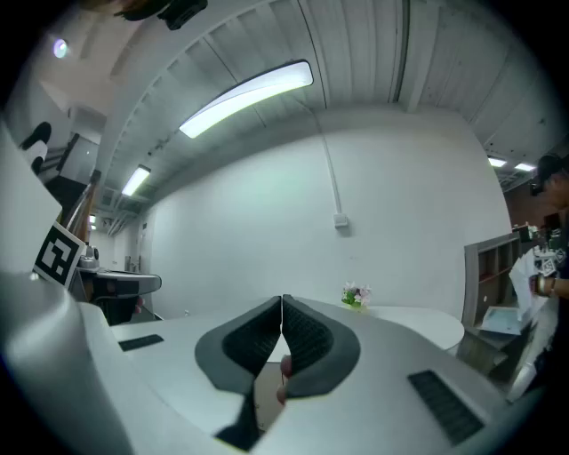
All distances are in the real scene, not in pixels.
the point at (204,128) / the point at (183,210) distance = 1.091 m
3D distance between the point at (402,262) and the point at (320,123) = 1.419 m
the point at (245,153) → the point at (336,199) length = 1.114 m
